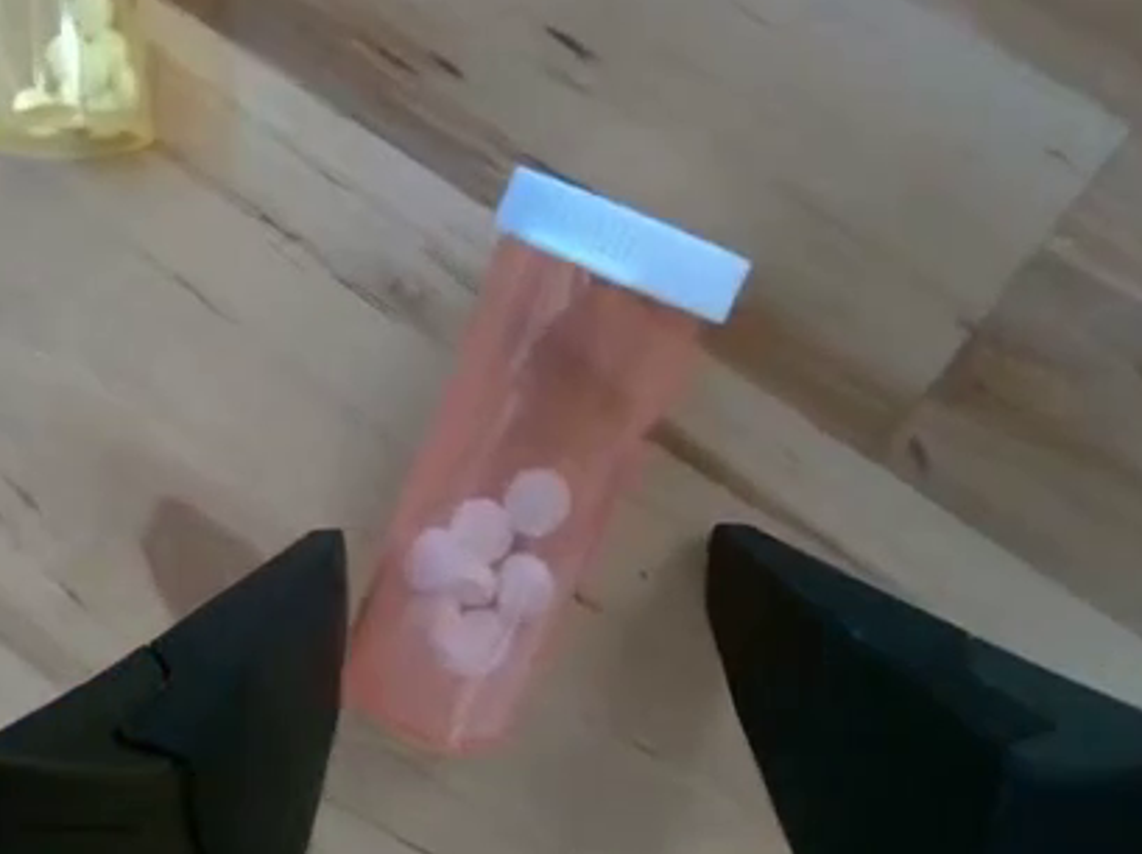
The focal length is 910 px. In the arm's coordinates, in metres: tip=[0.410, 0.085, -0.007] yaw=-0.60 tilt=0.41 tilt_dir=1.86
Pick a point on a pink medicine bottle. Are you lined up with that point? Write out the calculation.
Pink medicine bottle: at (470, 587)
Going straight down, the gripper lands at: (546, 560)
Gap right in the image ~ -0.007 m
Gap up in the image ~ -0.001 m
Image right, in the arm's axes = (cos(yaw), sin(yaw)) = (cos(-0.60), sin(-0.60)) = (0.825, -0.565)
Image up, in the arm's axes = (-sin(yaw), cos(yaw)) = (0.565, 0.825)
Move = gap right * image right + gap up * image up = -0.007 * (0.825, -0.565) + (-0.001) * (0.565, 0.825) = (-0.006, 0.003) m
Goal = tip + move = (0.410, 0.085) + (-0.006, 0.003) = (0.404, 0.088) m
Length of the move = sqrt((-0.006)**2 + 0.003**2) = 0.007 m
Lined up (within 0.02 m)? 0.007 < 0.02, so yes
